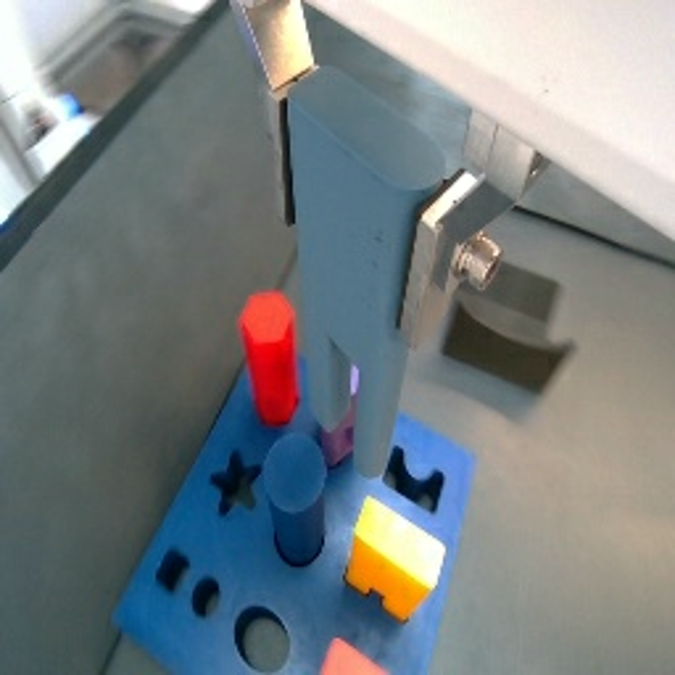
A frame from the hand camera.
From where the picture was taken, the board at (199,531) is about 34.7 cm away.
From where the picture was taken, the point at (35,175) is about 47.5 cm away.
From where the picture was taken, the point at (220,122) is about 48.0 cm away.
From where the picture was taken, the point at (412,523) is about 35.4 cm away.
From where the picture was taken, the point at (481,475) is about 42.5 cm away.
